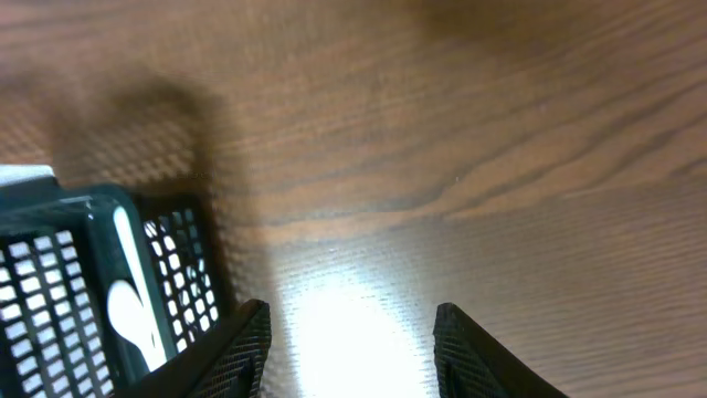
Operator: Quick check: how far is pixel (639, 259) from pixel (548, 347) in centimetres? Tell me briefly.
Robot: 8.4 cm or so.
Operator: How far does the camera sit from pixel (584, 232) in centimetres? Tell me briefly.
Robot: About 23.7 cm.
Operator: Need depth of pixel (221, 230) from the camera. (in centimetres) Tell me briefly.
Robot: 27.3 cm from the camera.
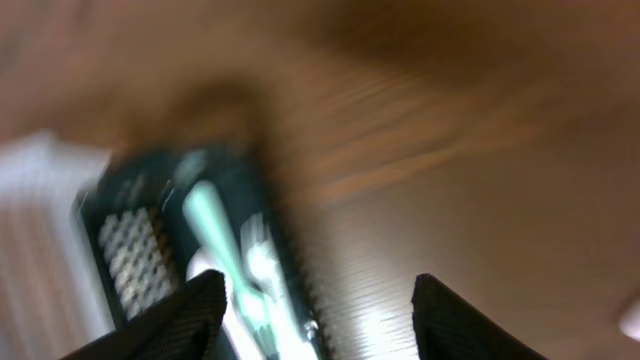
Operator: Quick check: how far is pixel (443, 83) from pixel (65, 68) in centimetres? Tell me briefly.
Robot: 35.1 cm or so.
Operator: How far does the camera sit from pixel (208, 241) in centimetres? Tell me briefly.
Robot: About 29.4 cm.
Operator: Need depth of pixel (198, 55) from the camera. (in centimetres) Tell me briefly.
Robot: 29.4 cm from the camera.
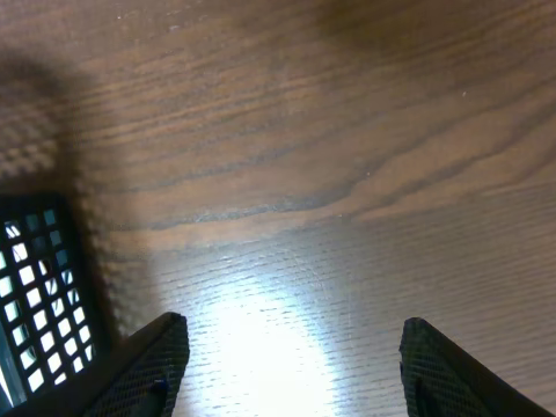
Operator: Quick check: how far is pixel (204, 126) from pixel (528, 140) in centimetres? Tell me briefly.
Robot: 18.9 cm or so.
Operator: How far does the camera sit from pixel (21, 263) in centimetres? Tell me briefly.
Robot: About 19.0 cm.
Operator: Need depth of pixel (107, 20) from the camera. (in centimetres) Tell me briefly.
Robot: 22.1 cm from the camera.
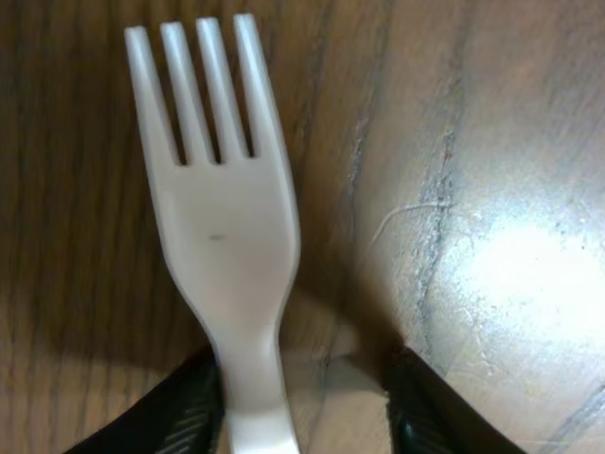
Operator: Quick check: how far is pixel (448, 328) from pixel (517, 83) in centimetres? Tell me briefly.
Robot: 5.1 cm or so.
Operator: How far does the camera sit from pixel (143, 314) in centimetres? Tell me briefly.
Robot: About 9.2 cm.
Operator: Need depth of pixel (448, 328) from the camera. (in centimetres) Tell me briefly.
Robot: 9.1 cm from the camera.
